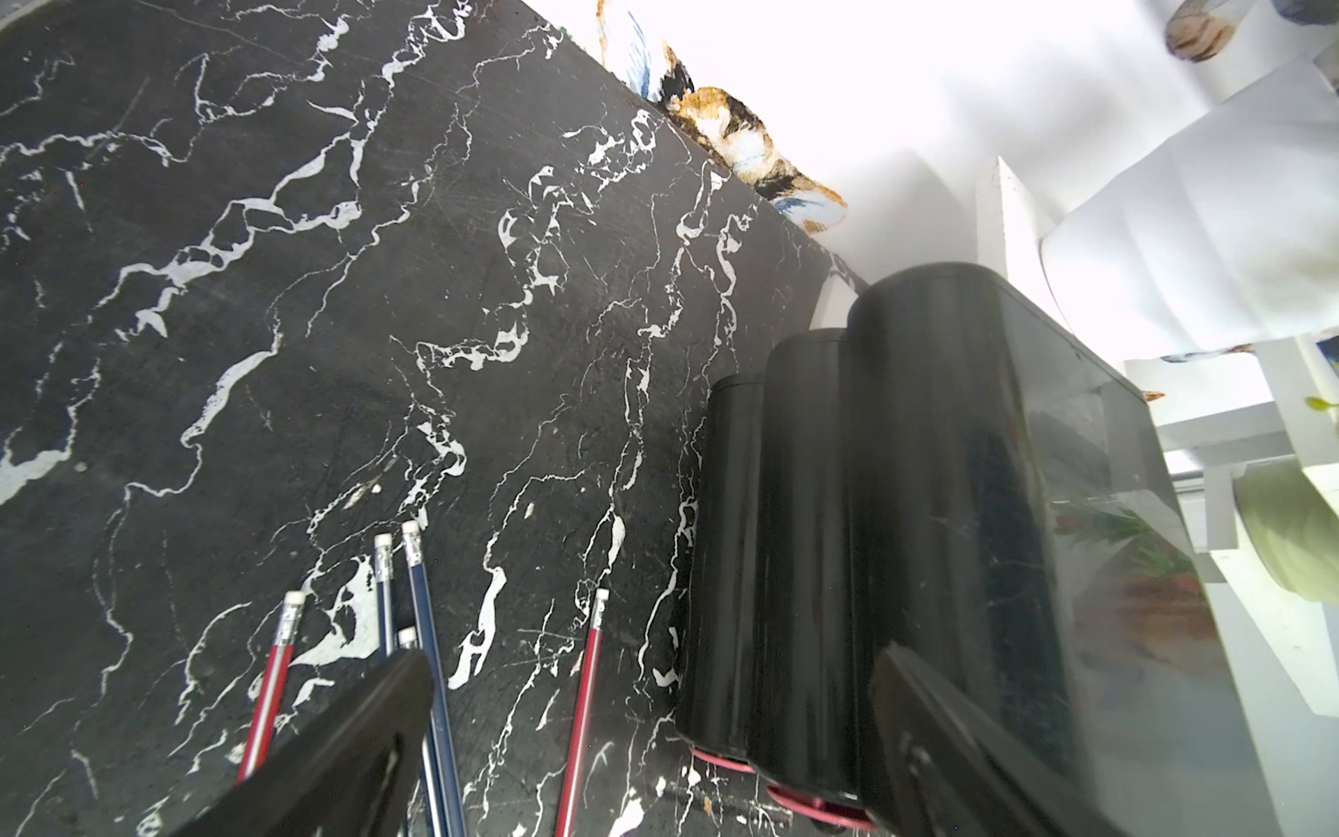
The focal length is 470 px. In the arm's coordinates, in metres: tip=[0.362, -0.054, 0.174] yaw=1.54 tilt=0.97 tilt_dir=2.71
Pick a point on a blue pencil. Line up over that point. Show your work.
Blue pencil: pixel (443, 768)
Going straight down, the gripper lands at: (485, 643)
Error right in the picture ≈ -0.012 m
Error up in the picture ≈ -0.045 m
Picture right, in the arm's axes = (cos(yaw), sin(yaw)) = (cos(1.54), sin(1.54)) = (0.031, 1.000)
Picture up, in the arm's axes = (-sin(yaw), cos(yaw)) = (-1.000, 0.031)
Move = error right × picture right + error up × picture up = -0.012 × (0.031, 1.000) + (-0.045) × (-1.000, 0.031) = (0.045, -0.013) m
Goal = tip + move = (0.362, -0.054) + (0.045, -0.013) = (0.407, -0.067) m
Distance to move = √(0.045² + (-0.013)²) = 0.047 m
Lined up before moving (within 0.02 m)? 0.047 ≥ 0.02, so no
